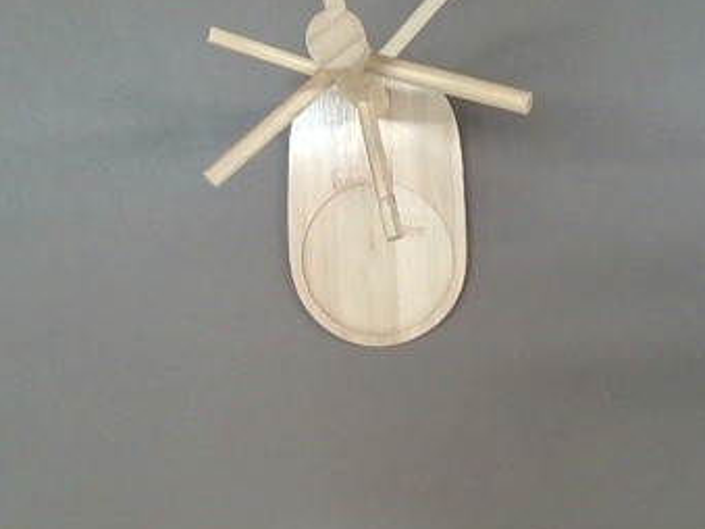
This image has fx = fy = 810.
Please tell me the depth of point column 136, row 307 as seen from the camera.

66.0 cm

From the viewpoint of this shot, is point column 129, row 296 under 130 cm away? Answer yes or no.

yes

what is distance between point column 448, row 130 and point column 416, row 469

27.4 cm

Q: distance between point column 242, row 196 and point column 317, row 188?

6.2 cm

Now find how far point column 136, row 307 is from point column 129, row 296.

1.0 cm

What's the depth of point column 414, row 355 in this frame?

64.6 cm

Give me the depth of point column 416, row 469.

65.6 cm

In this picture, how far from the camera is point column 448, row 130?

61.5 cm

